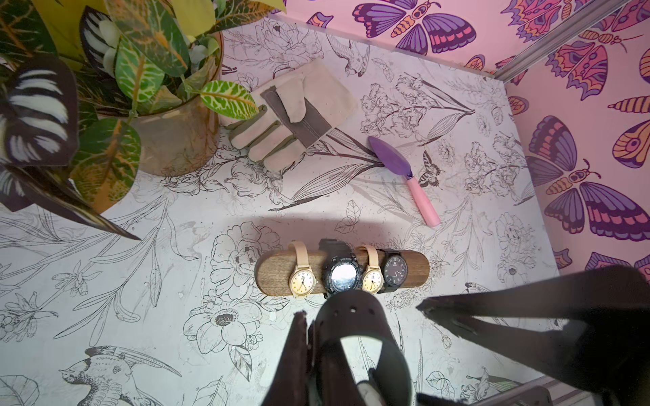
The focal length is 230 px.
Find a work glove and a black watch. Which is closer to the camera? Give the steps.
Work glove: at (305, 103), depth ~ 43.6 cm
Black watch: at (341, 269), depth ~ 28.2 cm
Compare the depths: 28.2 < 43.6
Closer: black watch
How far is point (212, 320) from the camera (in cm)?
31.1
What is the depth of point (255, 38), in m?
0.442
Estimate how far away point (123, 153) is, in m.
0.154
